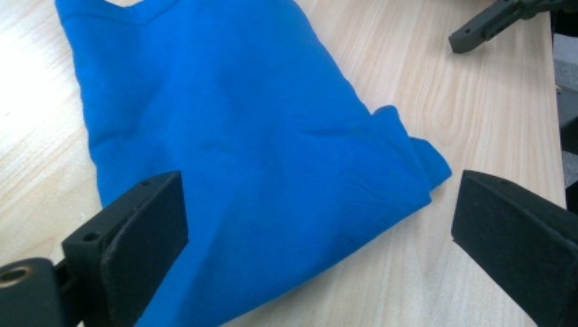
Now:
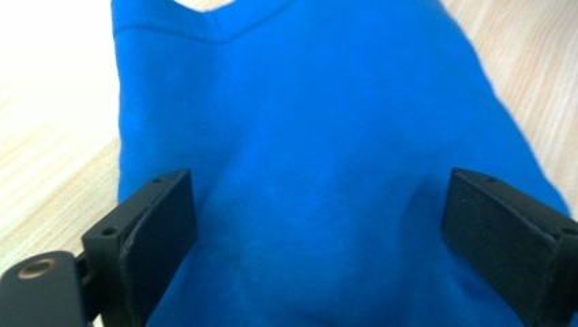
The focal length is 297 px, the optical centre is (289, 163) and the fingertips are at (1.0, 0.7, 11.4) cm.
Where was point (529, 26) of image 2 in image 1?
[345, 4]
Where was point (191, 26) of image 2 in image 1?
[117, 15]
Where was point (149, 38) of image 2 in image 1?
[89, 23]
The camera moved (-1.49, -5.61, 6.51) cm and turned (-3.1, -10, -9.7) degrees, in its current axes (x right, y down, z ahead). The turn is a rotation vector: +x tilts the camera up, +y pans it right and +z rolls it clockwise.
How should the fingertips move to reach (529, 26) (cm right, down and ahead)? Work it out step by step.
In image 1: (345, 4)
Lens distortion: small
With the camera's turn undone = (345, 4) rotated by (3.1, 10, 9.7) degrees = (434, -10)
Shift in x = 434 - 529 = -95 px
Pixels from centre = 434 - 289 = 145 px
Depth = (focal length * move right - pixels from centre * move ahead) / shift = (297 * (-1.49) - 145 * 6.51) / (-95) = (-442.53 - 943.95) / (-95) = -1386.48 / (-95) = 14.6 cm
Right of the camera = (x - centre x) * depth / focal length = (529 - 289) * 14.6 / 297 = 11.8 cm
Down from the camera = (y - centre y) * depth / focal length = (26 - 163) * 14.6 / 297 = -6.7 cm
Offset = (right, down, depth) - fingertips = (11.8, -6.7, 14.6) - (1.0, 0.7, 11.4) = (10.8, -7.4, 3.2) cm
Between the fingers? no
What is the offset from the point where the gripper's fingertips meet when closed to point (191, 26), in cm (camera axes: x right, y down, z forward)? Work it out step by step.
In image 1: (117, 15)
Lens distortion: small
With the camera's turn undone = (117, 15) rotated by (3.1, 10, 9.7) degrees = (203, -15)
Shift in y = -15 - 26 = -41 px
Pixels from centre = -15 - 163 = -178 px
Depth = (focal length * move down - pixels from centre * move ahead) / shift = (297 * (-5.61) - (-178) * 6.51) / (-41) = (-1666.17 - (-1158.78)) / (-41) = -507.39 / (-41) = 12.4 cm
Right of the camera = (x - centre x) * depth / focal length = (191 - 289) * 12.4 / 297 = -4.1 cm
Down from the camera = (y - centre y) * depth / focal length = (26 - 163) * 12.4 / 297 = -5.7 cm
Offset = (right, down, depth) - fingertips = (-4.1, -5.7, 12.4) - (1.0, 0.7, 11.4) = (-5.1, -6.4, 1.0) cm
Between the fingers? no
